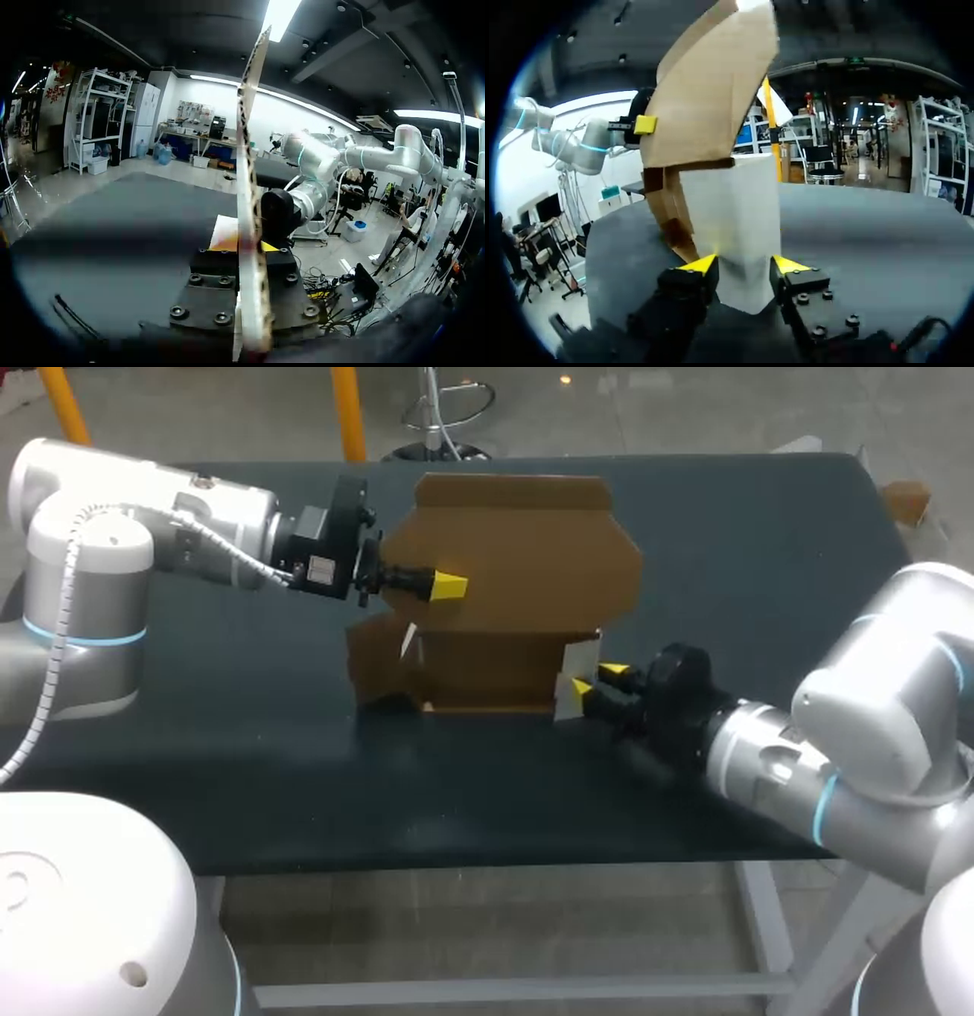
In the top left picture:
Question: how far away is pixel x=195, y=86 from the camera in this shot
1. 7 feet
2. 28 feet
3. 4 feet
4. 14 feet
Answer: 4

Question: how far away is pixel x=281, y=115 from the camera in this shot
1. 7 feet
2. 16 feet
Answer: 2

Question: how far away is pixel x=257, y=120 from the camera in this shot
1. 15 feet
2. 3 feet
3. 33 feet
4. 7 feet
Answer: 1

Question: how far away is pixel x=234, y=95 from the camera in this shot
1. 25 feet
2. 15 feet
3. 44 feet
Answer: 2

Question: how far away is pixel x=111, y=128 from the camera in this shot
1. 8 feet
2. 4 feet
Answer: 1

Question: how far away is pixel x=163, y=126 from the camera in this shot
1. 13 feet
2. 6 feet
Answer: 1

